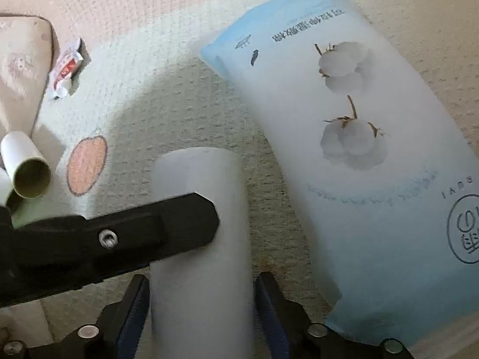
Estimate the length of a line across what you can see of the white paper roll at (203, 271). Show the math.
Actual size ~ 4.2 cm
Edge pixels: (150, 273), (251, 270)
Size in pixels = sqrt((251 - 150)**2 + (273 - 270)**2) = 101 px
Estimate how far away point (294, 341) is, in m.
0.070
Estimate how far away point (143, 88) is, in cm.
19.8
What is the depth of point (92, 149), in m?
0.213
